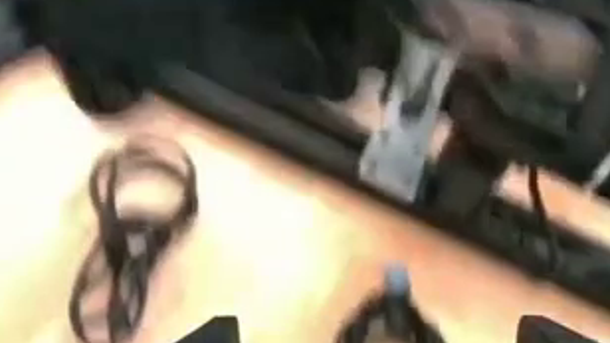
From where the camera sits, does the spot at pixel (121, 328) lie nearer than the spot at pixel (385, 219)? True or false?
true
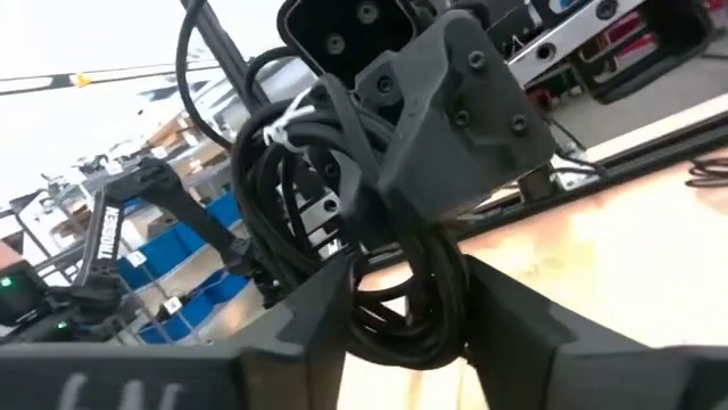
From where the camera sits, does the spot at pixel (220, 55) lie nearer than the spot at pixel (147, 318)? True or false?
true
